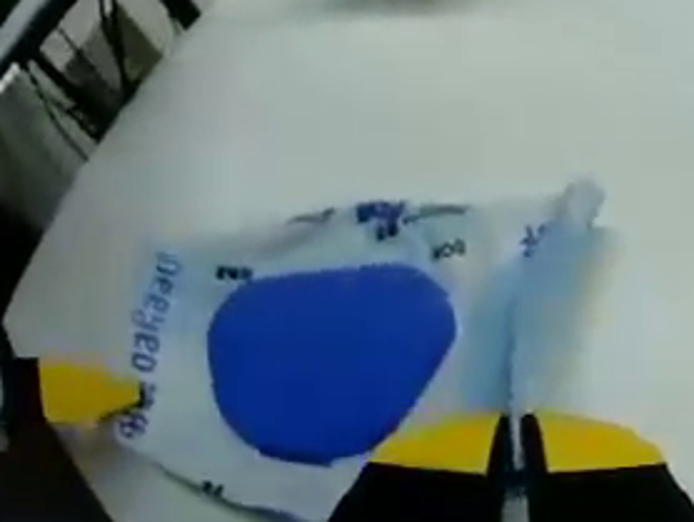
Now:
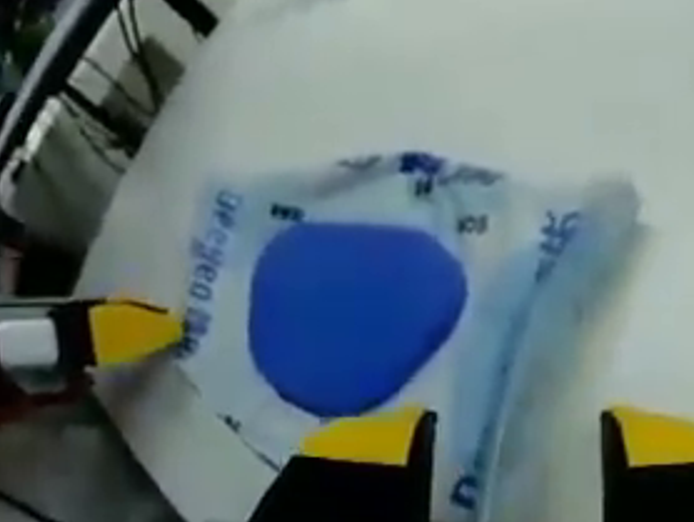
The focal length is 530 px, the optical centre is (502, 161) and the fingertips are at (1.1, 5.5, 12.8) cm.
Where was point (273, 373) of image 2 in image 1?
[245, 428]
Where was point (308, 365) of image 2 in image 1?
[284, 417]
